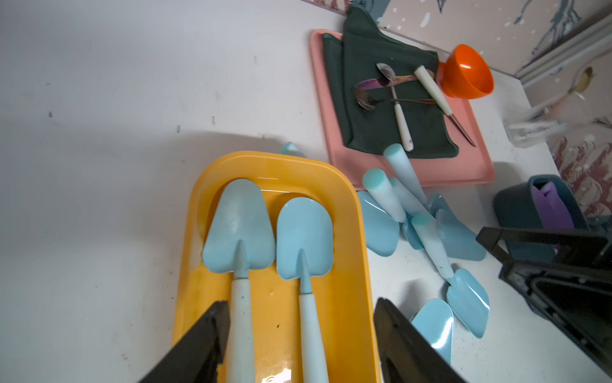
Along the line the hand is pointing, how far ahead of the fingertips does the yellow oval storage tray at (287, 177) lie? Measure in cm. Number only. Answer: 15.5
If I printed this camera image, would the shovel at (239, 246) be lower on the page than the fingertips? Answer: no
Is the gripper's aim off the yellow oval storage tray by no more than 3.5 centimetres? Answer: yes
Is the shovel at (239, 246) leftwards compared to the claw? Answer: yes
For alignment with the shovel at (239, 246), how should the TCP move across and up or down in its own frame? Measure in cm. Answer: 6.5 left, 6.3 down
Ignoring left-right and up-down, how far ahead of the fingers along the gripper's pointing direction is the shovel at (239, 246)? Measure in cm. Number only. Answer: 10.9
